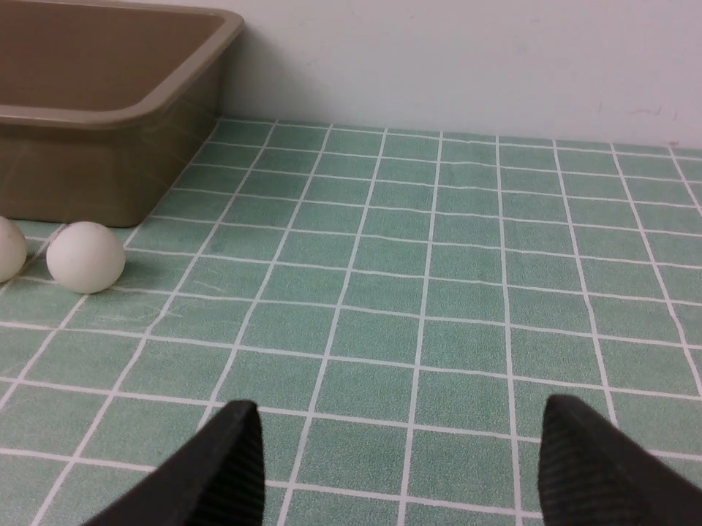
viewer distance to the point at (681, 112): 54 centimetres
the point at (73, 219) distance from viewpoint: 44 centimetres
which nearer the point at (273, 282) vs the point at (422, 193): The point at (273, 282)
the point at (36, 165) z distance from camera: 40 centimetres
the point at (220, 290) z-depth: 39 centimetres
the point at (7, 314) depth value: 37 centimetres
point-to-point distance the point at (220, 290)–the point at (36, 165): 13 centimetres
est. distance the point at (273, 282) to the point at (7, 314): 14 centimetres
